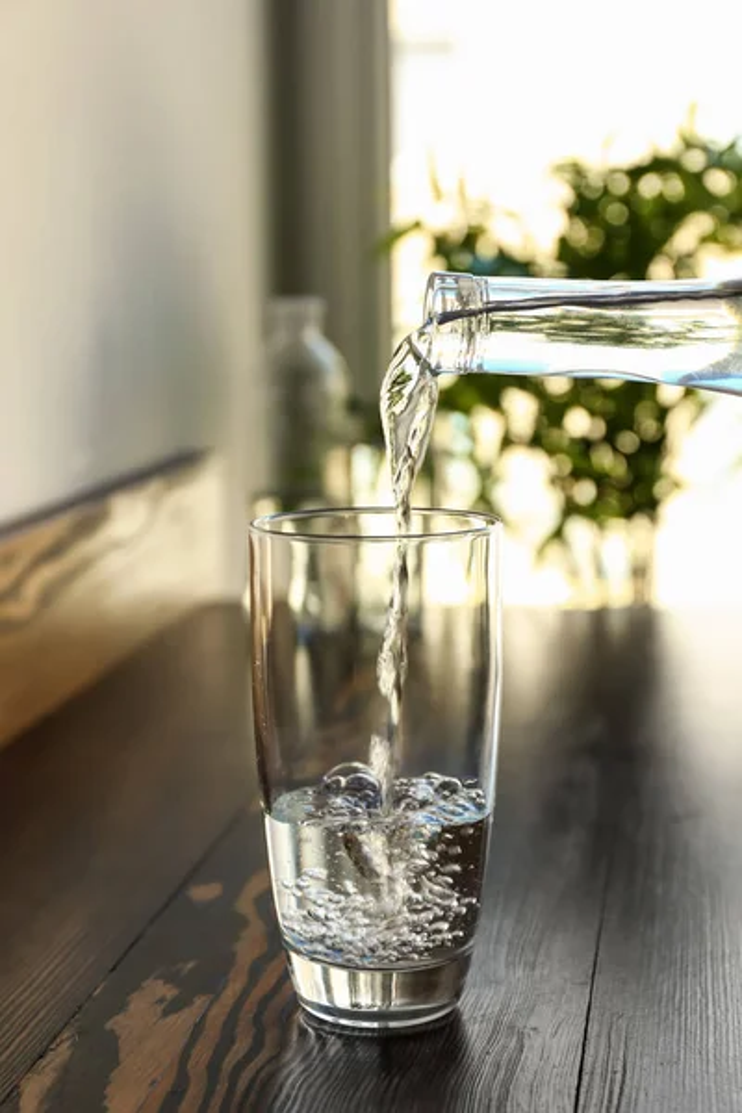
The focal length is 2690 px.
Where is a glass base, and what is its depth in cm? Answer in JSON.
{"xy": [379, 993], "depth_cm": 75.0}
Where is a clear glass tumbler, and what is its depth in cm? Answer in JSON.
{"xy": [344, 768], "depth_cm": 77.1}
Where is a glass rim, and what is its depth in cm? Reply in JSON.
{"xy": [336, 512], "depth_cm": 79.7}
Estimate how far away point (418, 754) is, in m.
0.774
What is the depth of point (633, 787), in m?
1.010
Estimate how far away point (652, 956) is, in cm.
82.2
